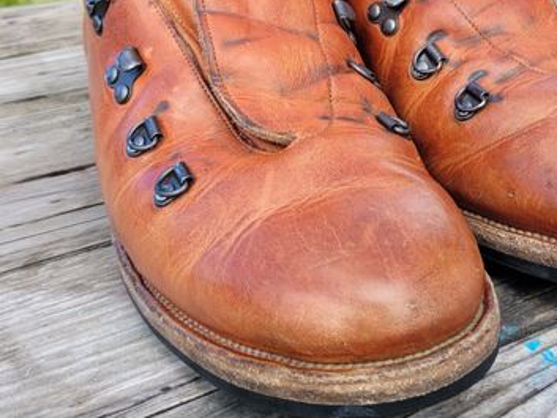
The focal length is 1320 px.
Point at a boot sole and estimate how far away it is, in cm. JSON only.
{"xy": [321, 379], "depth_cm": 42.5}
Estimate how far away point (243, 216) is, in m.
0.46
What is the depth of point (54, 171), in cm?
64.4
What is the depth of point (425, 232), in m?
0.45
